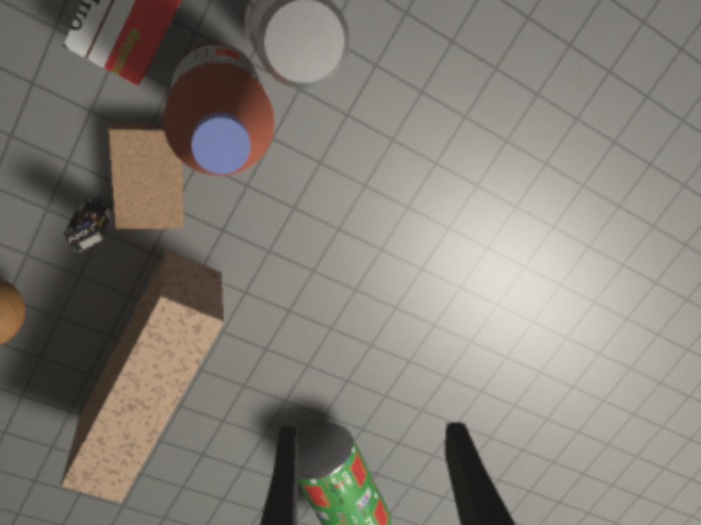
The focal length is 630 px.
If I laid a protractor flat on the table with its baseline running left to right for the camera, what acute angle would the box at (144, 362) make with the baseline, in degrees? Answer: 59
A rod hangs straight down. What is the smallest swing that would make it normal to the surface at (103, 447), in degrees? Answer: 0
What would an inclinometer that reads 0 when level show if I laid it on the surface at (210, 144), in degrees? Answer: 0
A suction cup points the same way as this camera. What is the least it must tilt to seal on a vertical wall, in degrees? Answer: 61
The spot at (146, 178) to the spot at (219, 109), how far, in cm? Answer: 16.4
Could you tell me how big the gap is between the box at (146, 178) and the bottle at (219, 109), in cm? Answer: 0.7
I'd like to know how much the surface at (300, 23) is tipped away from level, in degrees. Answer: 0
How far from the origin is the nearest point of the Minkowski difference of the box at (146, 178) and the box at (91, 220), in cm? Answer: 0.5
